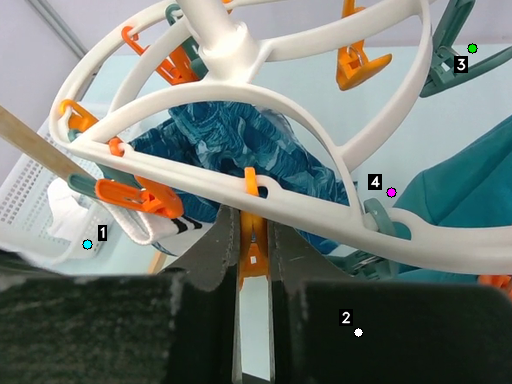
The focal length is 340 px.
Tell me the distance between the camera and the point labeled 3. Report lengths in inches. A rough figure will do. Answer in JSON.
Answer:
{"estimate_in": 28}
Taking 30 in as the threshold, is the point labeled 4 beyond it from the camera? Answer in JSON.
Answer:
{"estimate": false}
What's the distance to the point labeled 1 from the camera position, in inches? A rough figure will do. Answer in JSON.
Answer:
{"estimate_in": 25}
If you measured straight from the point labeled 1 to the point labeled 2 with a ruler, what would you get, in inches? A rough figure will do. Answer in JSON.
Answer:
{"estimate_in": 27}
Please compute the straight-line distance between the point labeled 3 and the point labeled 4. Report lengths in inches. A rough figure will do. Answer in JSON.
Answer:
{"estimate_in": 15}
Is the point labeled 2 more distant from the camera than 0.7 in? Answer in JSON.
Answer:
{"estimate": true}
